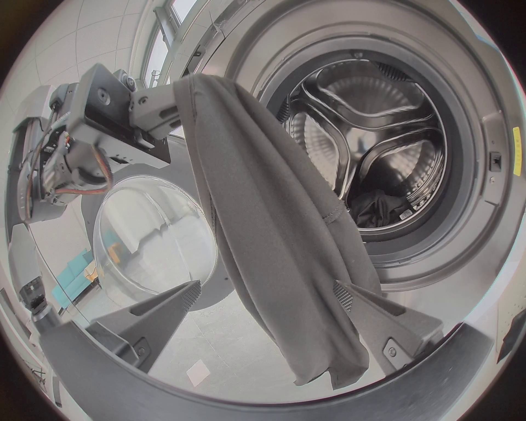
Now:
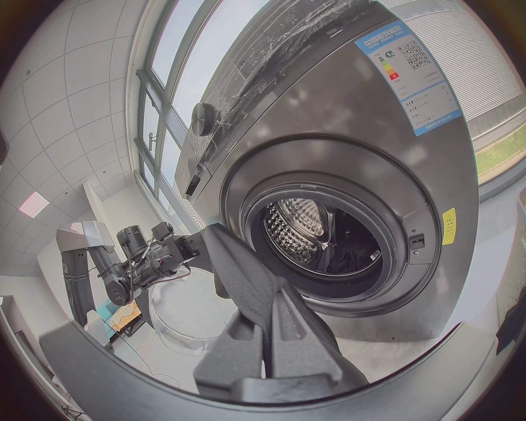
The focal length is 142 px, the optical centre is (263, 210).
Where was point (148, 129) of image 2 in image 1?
[152, 68]
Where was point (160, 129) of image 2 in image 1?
[165, 66]
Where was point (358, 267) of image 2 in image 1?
[387, 224]
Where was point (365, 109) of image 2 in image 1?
out of view
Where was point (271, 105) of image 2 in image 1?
out of view
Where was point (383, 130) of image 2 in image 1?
out of view
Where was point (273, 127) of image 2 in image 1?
out of view
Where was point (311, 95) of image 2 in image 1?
out of view
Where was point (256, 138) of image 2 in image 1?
out of view
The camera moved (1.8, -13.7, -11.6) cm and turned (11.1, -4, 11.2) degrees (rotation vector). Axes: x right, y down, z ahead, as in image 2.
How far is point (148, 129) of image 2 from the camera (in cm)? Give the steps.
In image 1: (152, 68)
Lens distortion: too large to triangulate
Depth by eye ≈ 176.6 cm
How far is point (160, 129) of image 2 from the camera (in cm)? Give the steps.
In image 1: (165, 66)
Lens distortion: too large to triangulate
Depth by eye ≈ 150.7 cm
